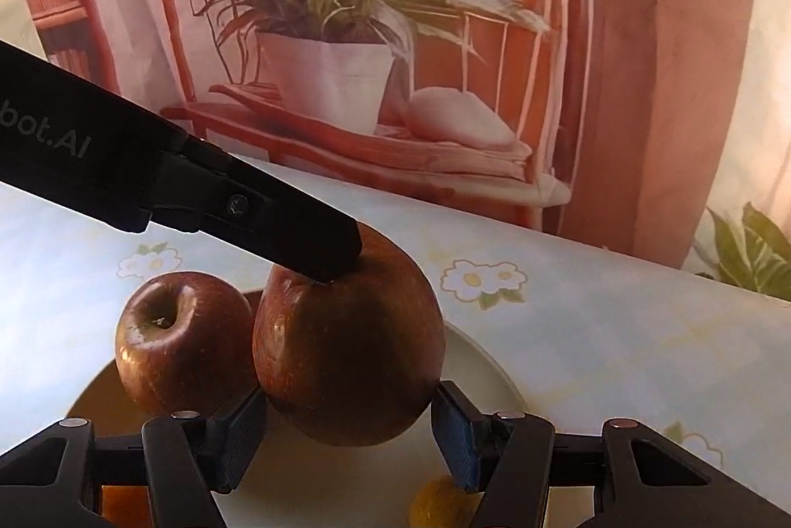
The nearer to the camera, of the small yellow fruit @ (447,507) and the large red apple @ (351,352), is the large red apple.
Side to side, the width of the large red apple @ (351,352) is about 4.7 cm.
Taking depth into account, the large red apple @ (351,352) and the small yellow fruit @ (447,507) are 7.6 cm apart.
